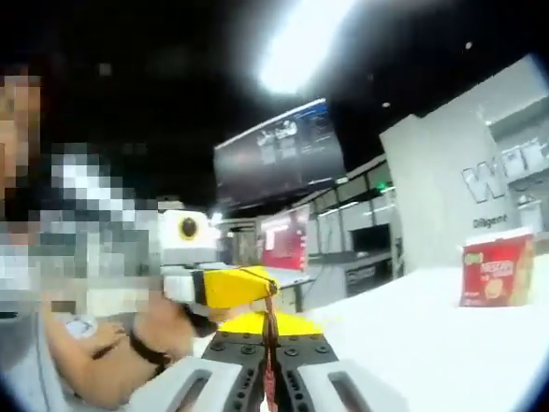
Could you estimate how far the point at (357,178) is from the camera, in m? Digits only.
4.1
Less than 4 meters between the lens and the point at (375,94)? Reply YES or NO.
YES.
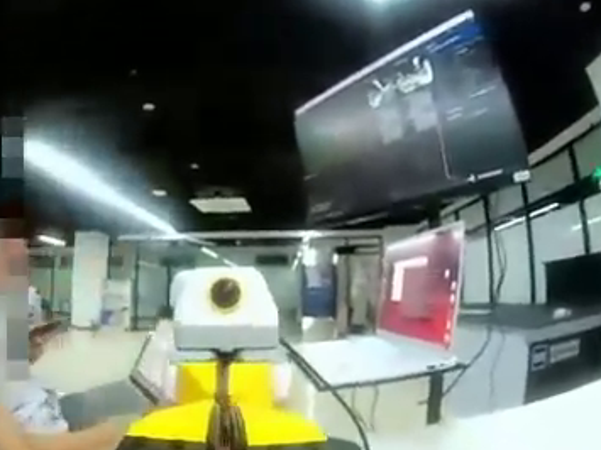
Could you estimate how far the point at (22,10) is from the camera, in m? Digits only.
1.5
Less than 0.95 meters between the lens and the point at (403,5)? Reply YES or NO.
NO.
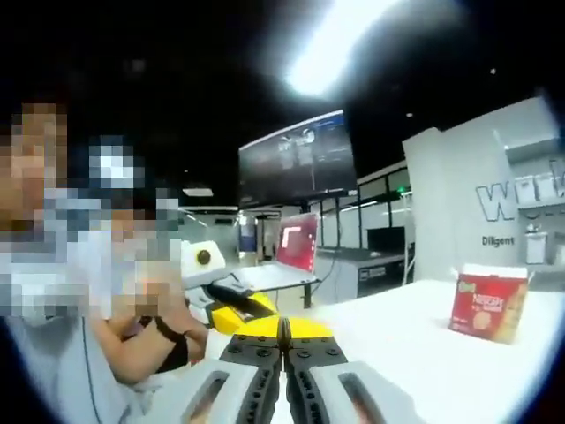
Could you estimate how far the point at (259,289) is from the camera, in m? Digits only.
0.6
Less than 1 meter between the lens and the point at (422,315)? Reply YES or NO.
YES.
